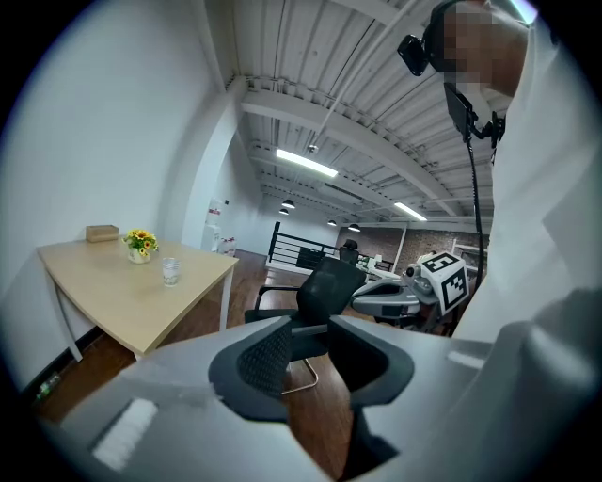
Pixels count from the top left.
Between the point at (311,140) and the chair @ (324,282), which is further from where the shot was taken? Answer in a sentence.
I think the point at (311,140).
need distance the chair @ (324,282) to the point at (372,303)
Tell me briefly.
About 0.78 meters apart.
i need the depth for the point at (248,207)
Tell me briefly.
Estimated at 3.97 meters.
